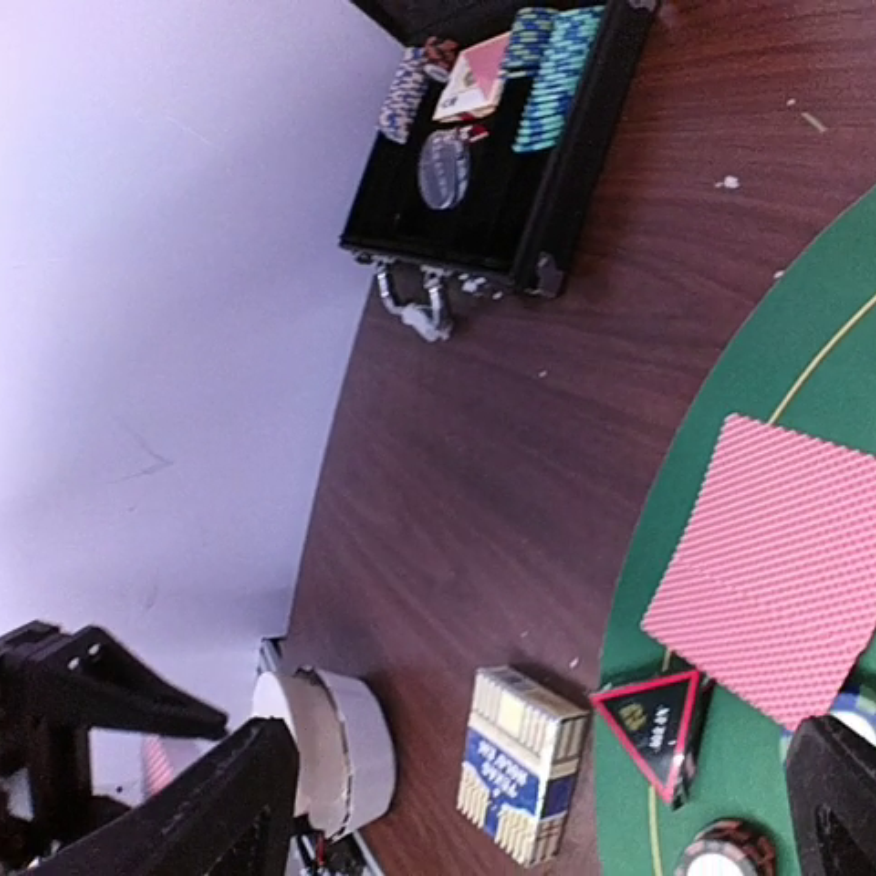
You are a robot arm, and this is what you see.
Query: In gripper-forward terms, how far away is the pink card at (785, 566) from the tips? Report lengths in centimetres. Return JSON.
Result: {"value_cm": 10.7}
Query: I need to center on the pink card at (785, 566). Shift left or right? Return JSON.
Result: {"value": "right"}
